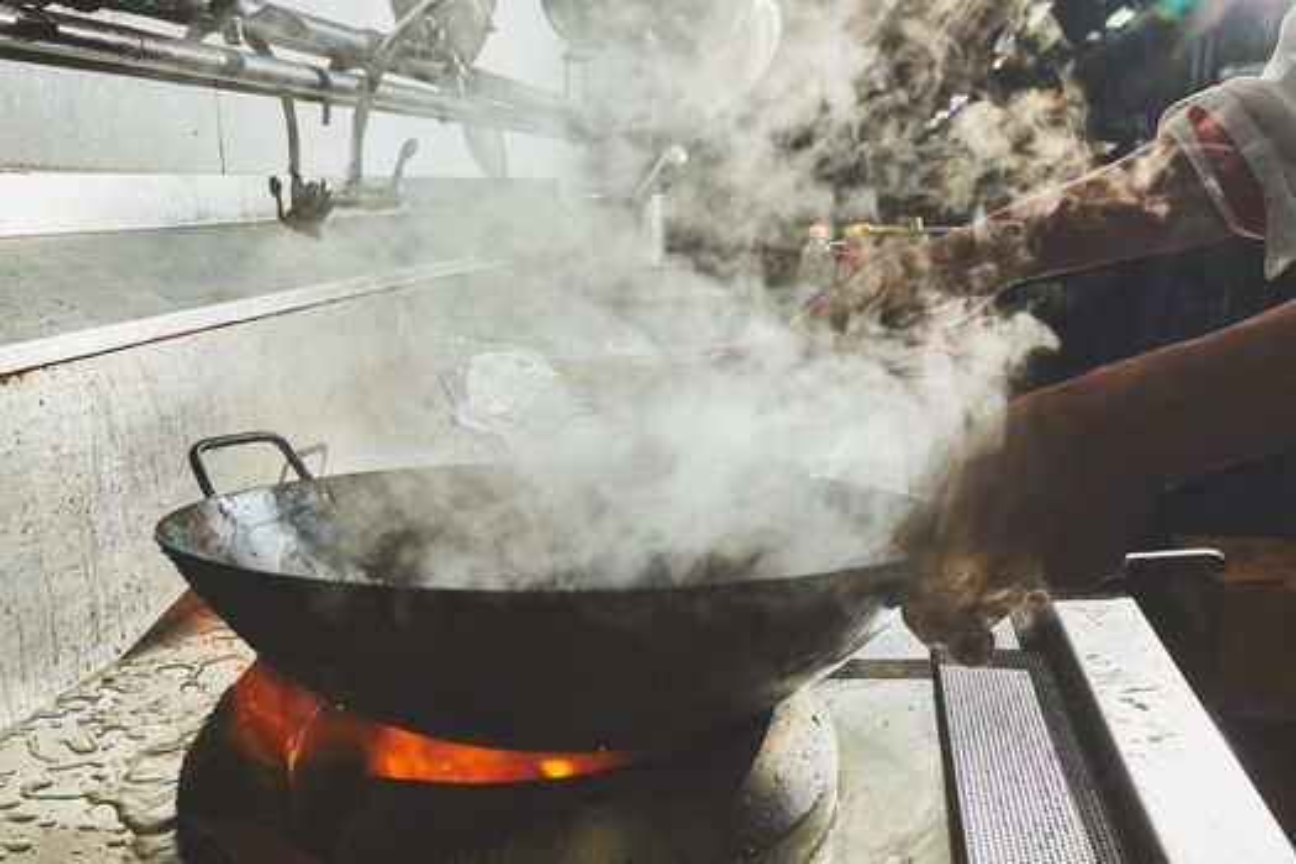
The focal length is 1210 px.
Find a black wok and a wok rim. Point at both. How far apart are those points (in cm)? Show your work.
Black wok: pixel (504, 633), depth ≈ 65.9 cm
Wok rim: pixel (457, 588), depth ≈ 65.5 cm
Difference in the image plane ≈ 3.5 cm
Depth difference = 65.9 − 65.5 = 0.4 cm
Distance = √(difference in the image plane² + depth difference²) = √(3.5² + 0.4²) = 3.5 cm
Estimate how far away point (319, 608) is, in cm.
66.4
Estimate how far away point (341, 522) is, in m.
0.974
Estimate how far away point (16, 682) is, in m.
0.948
